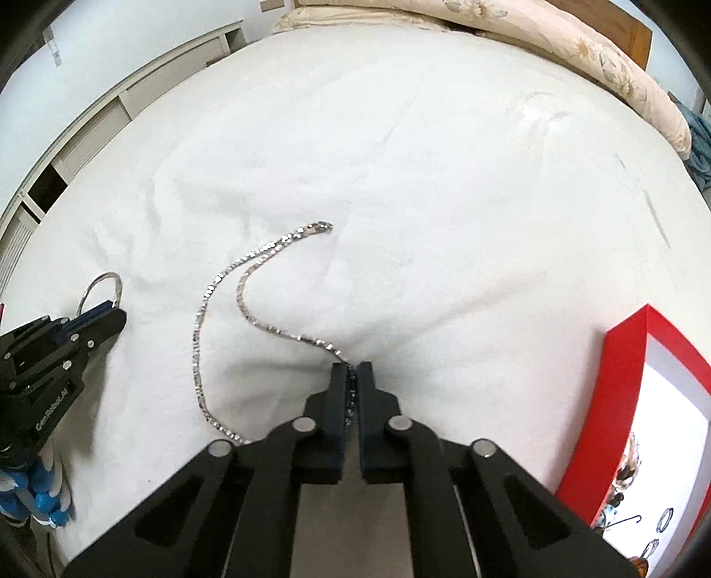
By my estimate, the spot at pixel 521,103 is 23.0 cm from the camera.
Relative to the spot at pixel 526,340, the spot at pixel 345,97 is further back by 12.6 cm.
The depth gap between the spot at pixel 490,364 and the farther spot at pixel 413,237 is 3.4 cm.
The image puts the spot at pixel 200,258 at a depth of 15.2 cm.
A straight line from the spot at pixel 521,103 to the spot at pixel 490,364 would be 34.0 cm long.
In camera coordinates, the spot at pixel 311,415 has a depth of 8.6 cm.
